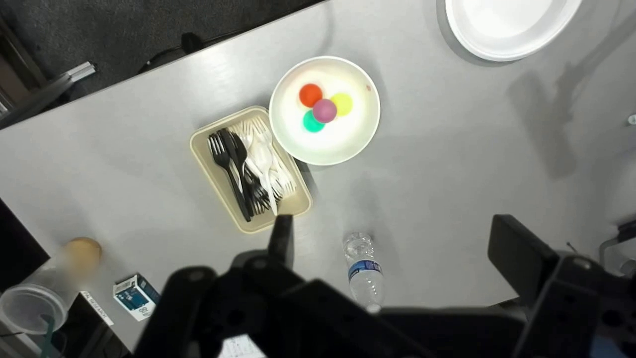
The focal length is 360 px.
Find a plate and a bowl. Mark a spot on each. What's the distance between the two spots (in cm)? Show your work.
Plate: at (504, 29), depth ≈ 60.6 cm
Bowl: at (328, 147), depth ≈ 64.3 cm
Gap across the image ≈ 35.0 cm
Depth gap = 64.3 - 60.6 = 3.7 cm
Distance = √(gap across the image² + depth gap²) = √(35.0² + 3.7²) = 35.2 cm
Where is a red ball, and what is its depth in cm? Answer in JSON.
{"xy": [310, 95], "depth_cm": 61.2}
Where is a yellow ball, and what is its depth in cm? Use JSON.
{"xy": [341, 98], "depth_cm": 62.3}
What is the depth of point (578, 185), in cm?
74.6
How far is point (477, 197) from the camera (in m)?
0.74
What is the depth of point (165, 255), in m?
0.77
